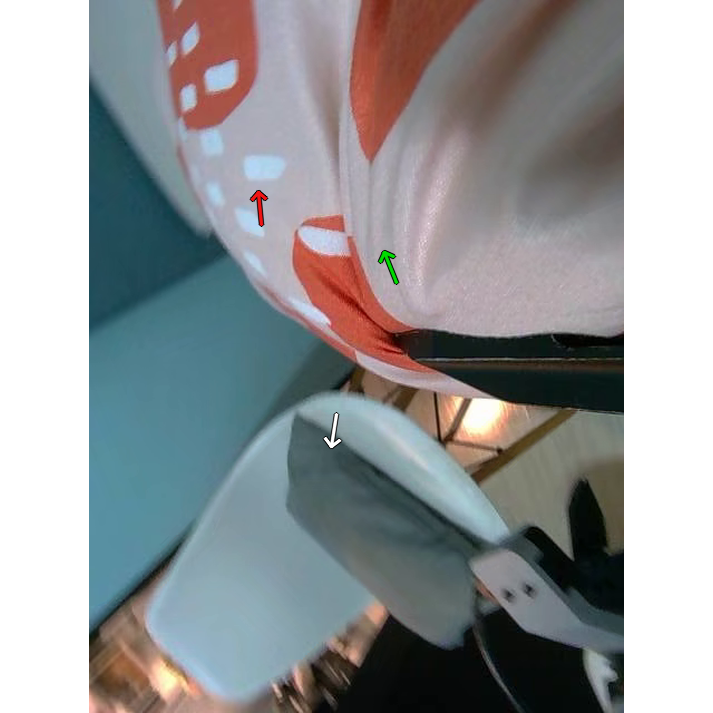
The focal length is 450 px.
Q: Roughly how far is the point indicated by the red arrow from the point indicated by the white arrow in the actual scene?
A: Approximately 62.1 cm.
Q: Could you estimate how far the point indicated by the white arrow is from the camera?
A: Somewhere near 71.7 cm.
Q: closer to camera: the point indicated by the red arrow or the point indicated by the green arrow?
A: The point indicated by the green arrow is the nearer one.
